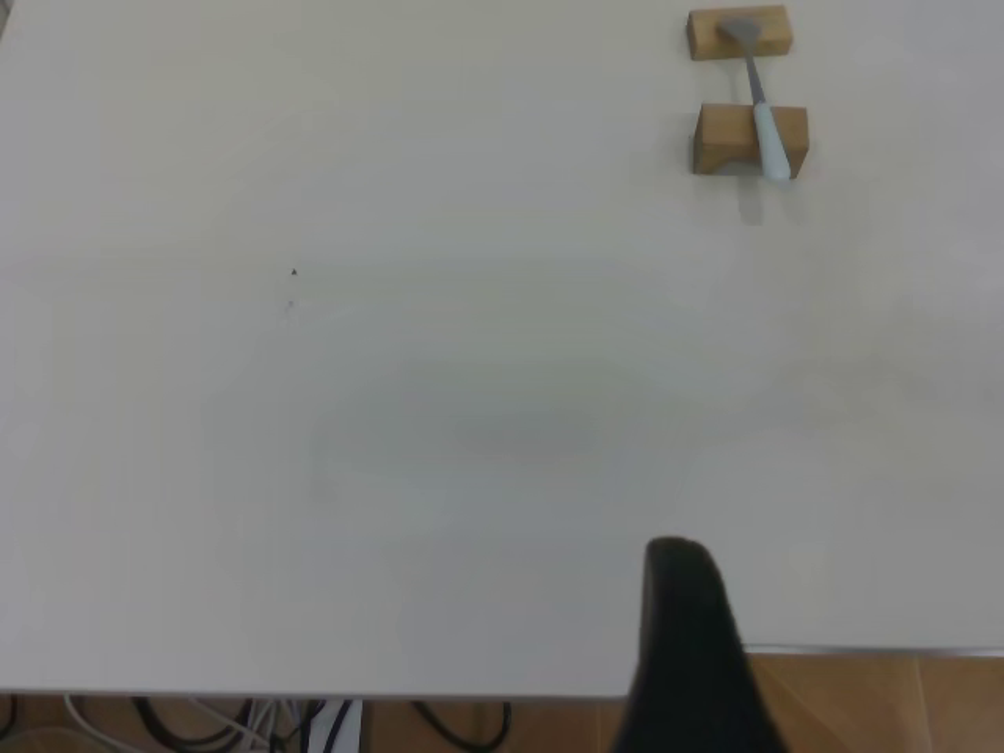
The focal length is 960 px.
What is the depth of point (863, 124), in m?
0.590
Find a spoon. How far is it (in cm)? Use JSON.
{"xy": [744, 30], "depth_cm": 61.0}
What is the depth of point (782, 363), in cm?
51.9
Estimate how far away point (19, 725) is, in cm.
132.4
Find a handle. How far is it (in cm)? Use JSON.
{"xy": [772, 149], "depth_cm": 54.3}
